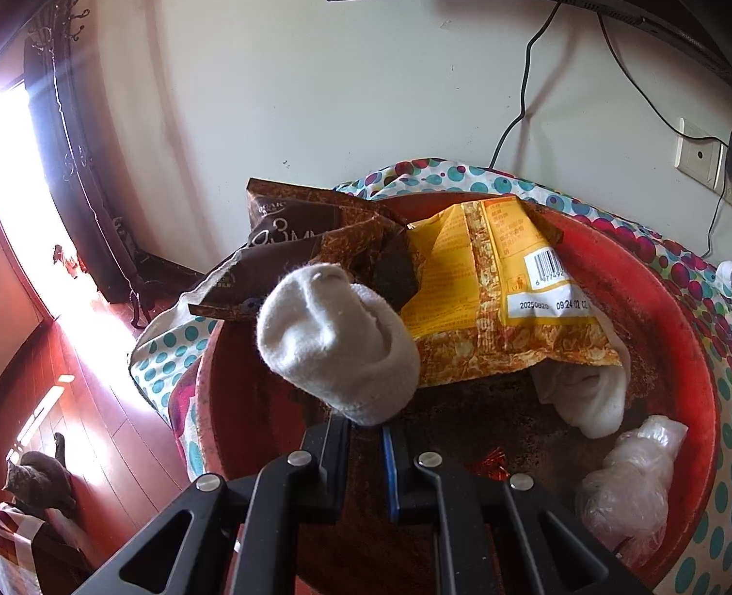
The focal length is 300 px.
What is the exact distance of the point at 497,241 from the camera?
153 mm

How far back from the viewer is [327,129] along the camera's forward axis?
518mm

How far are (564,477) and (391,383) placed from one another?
112 millimetres

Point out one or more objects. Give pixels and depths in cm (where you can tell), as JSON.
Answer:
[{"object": "brown snack bag", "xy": [291, 249], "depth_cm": 14.7}, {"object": "yellow snack bag", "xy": [504, 297], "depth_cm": 13.2}, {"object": "cat", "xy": [39, 481]}, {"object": "rolled white sock", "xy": [337, 341], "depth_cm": 7.8}, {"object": "red basin", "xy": [679, 336]}, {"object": "clear plastic bag", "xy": [630, 486]}]

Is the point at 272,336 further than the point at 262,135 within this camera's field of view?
No

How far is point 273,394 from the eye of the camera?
0.526ft

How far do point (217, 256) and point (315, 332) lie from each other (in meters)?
1.158

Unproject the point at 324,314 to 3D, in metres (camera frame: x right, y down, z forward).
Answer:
(-0.011, 0.005, 0.080)

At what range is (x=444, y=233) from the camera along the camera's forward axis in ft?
0.596

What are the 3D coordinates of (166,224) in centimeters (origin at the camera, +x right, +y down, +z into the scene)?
(-96.4, -37.3, 118.3)

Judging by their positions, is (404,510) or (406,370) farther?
(406,370)

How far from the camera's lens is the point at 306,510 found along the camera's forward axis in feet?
0.198

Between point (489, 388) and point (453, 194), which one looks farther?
point (453, 194)

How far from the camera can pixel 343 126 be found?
49.9cm

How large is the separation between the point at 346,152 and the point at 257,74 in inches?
11.59

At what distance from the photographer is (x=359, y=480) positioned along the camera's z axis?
4.71 inches

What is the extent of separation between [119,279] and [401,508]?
2125 mm

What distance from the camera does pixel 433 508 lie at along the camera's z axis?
60mm
